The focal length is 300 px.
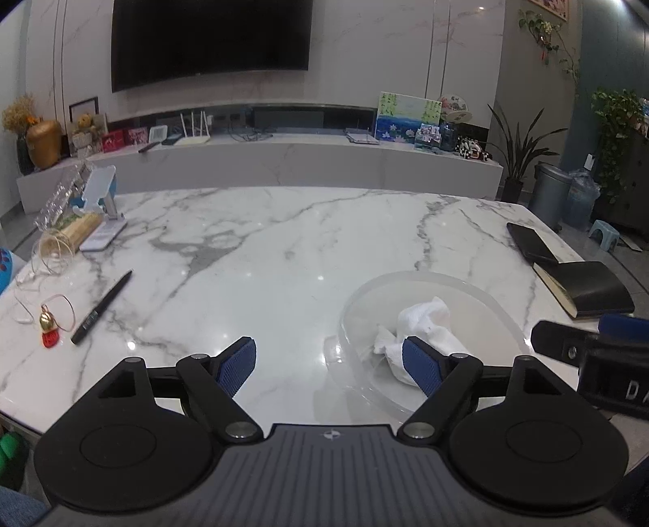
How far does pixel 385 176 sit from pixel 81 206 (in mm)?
1414

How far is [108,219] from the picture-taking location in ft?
1.523

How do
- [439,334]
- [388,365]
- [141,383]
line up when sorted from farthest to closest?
[388,365], [439,334], [141,383]

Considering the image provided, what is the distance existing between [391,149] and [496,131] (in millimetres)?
837

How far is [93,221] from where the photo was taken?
0.439 meters

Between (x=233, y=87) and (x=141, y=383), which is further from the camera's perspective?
(x=233, y=87)

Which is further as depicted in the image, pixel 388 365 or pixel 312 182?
pixel 312 182

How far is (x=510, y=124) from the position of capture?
1561mm

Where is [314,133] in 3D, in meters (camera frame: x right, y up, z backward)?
(-0.093, 0.797, -1.641)

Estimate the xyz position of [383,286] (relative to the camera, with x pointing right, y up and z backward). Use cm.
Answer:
(4.9, -1.5, -27.2)

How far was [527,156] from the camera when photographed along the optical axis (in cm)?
148.1

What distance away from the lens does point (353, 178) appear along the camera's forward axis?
153.5cm

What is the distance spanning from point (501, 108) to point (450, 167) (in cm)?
65.3

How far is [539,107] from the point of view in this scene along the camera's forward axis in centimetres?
149.4

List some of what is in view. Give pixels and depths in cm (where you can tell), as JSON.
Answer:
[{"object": "clear glass bowl", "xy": [479, 292]}, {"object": "phone stand", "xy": [102, 203], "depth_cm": 40.8}, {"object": "crumpled white cloth", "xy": [422, 324], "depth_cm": 24.7}, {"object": "white marble table", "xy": [264, 251], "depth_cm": 42.6}, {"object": "black pen", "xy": [102, 308], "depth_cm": 29.4}]

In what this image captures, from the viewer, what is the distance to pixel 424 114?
1.540 metres

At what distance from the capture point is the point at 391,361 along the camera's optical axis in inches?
10.18

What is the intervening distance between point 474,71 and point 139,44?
1.965 meters
